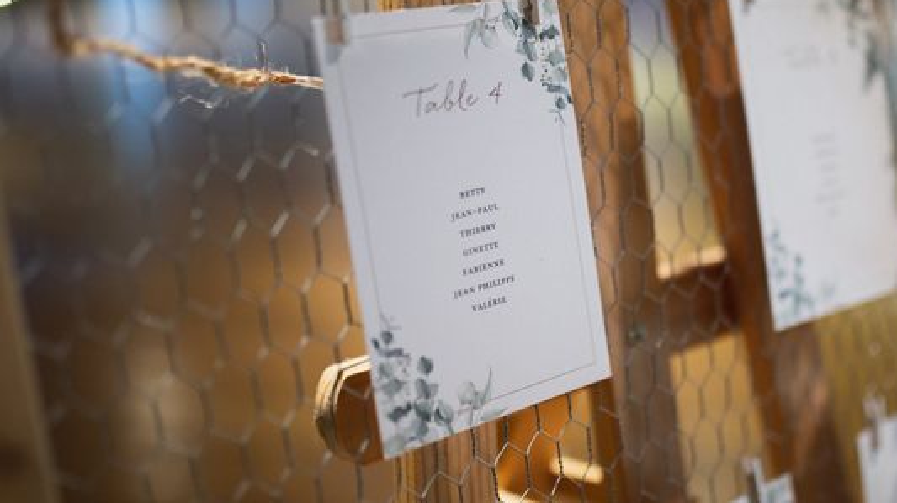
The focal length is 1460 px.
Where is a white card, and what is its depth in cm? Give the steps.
Pixel: (463, 212)
Opposite edges: (440, 7), (487, 418)
Apparent size = sqrt((487 - 440)^2 + (418 - 7)^2) = 414 px
Real size ≈ 15.0 cm
Distance from the camera = focal length * real size / apparent size = 1460 * 15.0 / 414 = 52.9 cm
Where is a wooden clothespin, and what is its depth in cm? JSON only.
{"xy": [332, 5], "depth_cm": 49.7}
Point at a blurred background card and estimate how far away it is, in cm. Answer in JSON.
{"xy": [820, 150], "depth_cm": 66.6}
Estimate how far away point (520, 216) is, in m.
0.55
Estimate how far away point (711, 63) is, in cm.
64.0
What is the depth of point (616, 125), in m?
0.60
